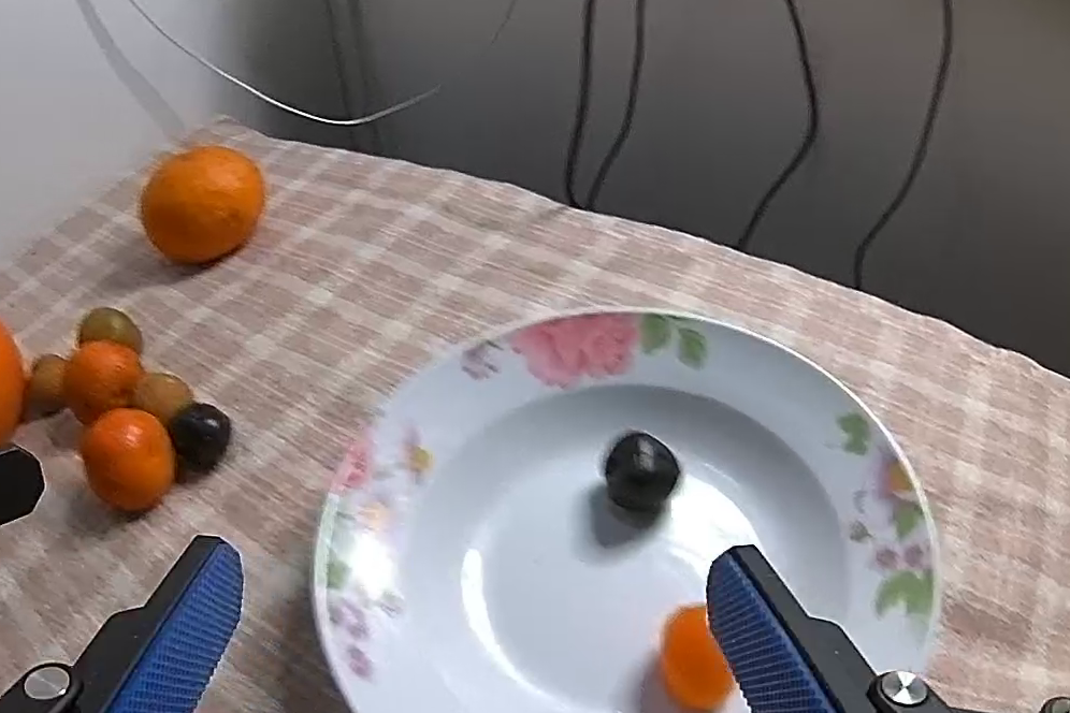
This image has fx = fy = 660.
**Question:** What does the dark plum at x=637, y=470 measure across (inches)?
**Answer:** 0.9in

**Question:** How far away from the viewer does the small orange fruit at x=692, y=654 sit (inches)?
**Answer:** 6.0in

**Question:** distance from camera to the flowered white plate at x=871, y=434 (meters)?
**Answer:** 0.184m

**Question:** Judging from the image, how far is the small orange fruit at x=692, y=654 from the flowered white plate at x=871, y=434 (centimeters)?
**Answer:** 9.4cm

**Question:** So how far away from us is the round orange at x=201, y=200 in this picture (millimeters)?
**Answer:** 314mm

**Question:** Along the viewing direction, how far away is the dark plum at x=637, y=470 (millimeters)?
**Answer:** 196mm

